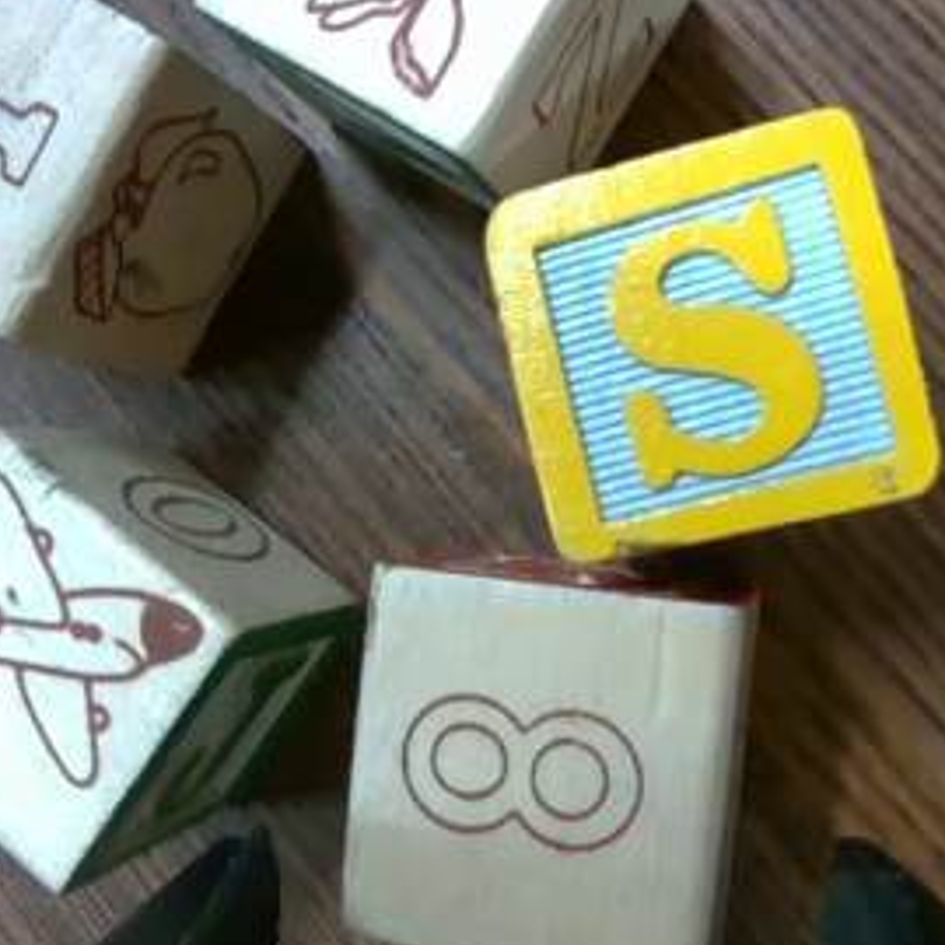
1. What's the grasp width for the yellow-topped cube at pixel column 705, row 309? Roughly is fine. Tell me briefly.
Approximately 3 cm.
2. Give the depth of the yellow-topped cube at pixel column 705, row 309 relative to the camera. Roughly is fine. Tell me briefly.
About 9 cm from the camera.
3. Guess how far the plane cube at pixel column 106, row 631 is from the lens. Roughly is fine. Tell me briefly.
10 cm, roughly.
